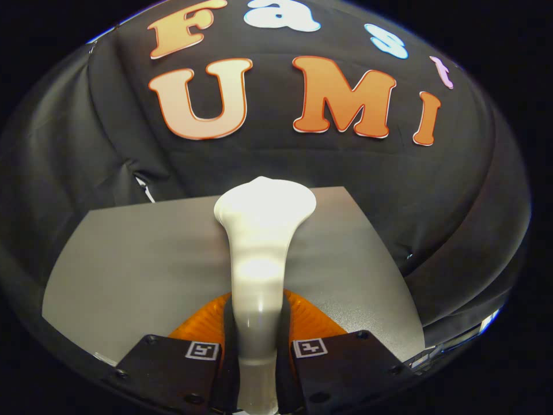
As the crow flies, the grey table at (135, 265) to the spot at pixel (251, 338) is 17.1 centimetres.
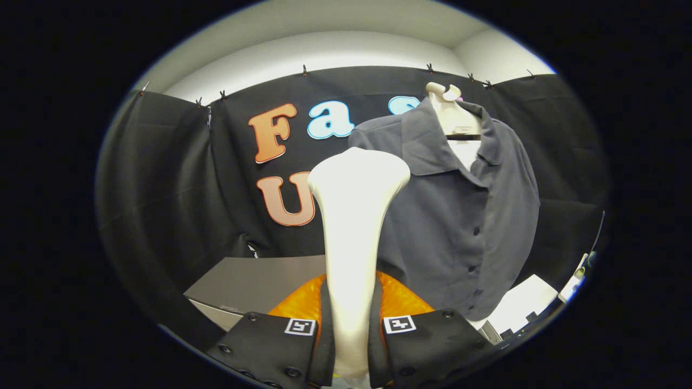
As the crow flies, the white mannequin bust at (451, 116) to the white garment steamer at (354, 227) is 31.4 centimetres.
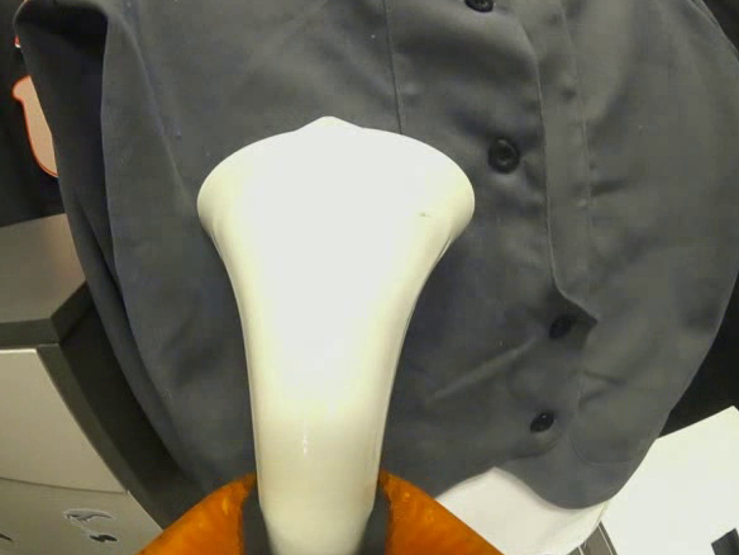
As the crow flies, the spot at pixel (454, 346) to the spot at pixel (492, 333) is 2.1 centimetres.
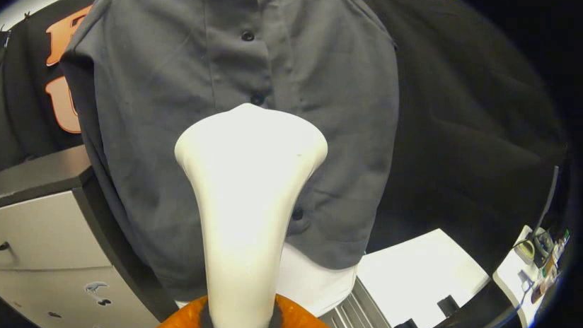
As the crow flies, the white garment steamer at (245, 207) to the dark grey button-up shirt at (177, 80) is 19.6 centimetres.
